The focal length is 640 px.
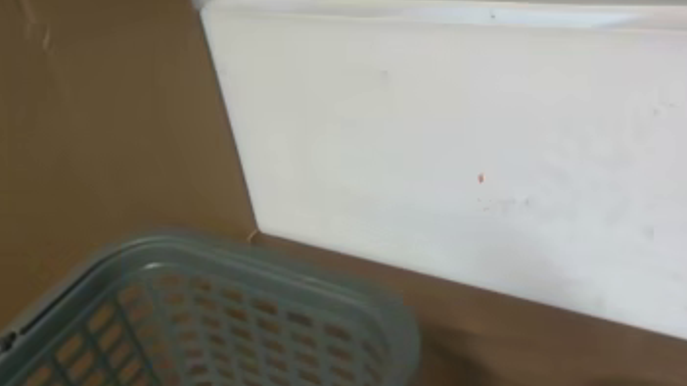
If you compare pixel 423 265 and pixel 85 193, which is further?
pixel 423 265

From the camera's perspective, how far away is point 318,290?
480 millimetres

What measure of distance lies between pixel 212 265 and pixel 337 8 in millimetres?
329

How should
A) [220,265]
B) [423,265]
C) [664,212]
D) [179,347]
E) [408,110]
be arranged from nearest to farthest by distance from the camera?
[220,265]
[179,347]
[664,212]
[408,110]
[423,265]

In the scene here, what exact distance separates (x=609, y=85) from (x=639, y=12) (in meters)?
0.070

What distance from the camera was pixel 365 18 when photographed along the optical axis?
692 mm

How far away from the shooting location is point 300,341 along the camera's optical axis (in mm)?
534

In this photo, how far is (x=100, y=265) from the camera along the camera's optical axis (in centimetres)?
52.7

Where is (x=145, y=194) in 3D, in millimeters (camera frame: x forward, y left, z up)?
(755, 242, -3)

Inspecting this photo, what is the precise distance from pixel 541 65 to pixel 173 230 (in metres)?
0.381

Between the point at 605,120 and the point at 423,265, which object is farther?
the point at 423,265

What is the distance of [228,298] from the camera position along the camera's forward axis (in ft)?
1.773

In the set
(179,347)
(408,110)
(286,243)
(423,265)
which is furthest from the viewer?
(286,243)

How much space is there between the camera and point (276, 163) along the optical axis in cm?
88.8

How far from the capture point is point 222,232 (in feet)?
2.966

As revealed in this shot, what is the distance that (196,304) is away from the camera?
56.6cm

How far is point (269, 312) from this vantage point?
20.94 inches

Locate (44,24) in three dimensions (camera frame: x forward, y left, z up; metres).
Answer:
(0.592, 0.289, 0.162)

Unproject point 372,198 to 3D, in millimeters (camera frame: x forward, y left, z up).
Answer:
(839, -35, -9)

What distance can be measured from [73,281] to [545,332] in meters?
0.536

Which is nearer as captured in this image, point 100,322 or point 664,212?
point 100,322

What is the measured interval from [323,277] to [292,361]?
0.102 m

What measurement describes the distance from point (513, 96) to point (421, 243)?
0.254 m
